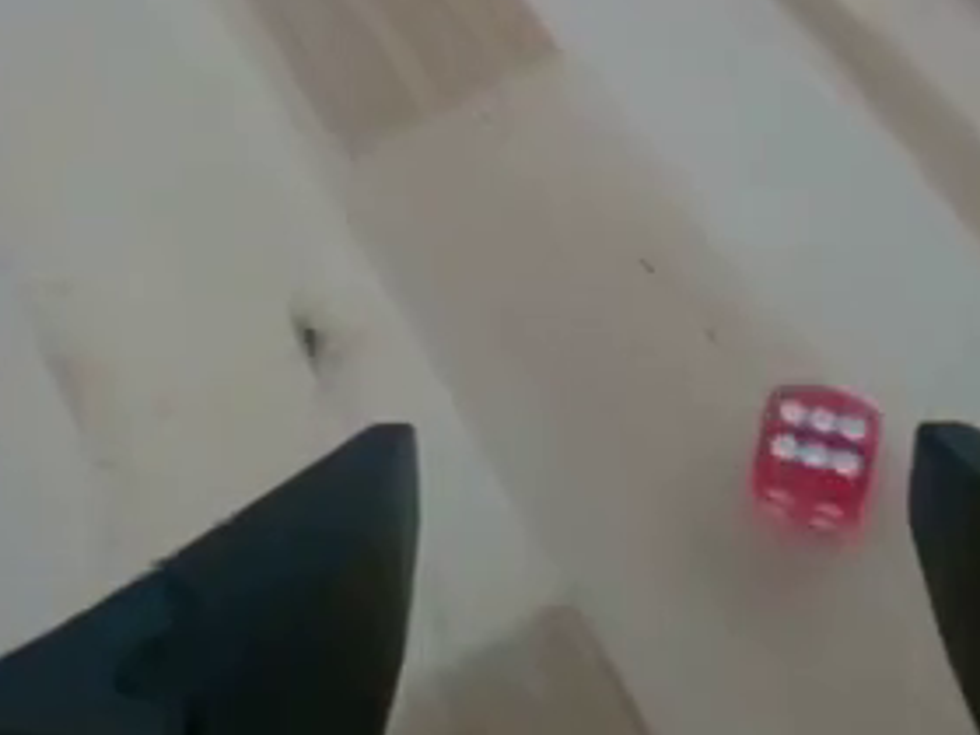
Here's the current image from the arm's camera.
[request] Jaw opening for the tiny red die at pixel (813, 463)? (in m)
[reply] 0.014m
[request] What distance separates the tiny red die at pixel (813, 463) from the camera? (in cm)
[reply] 13.8cm
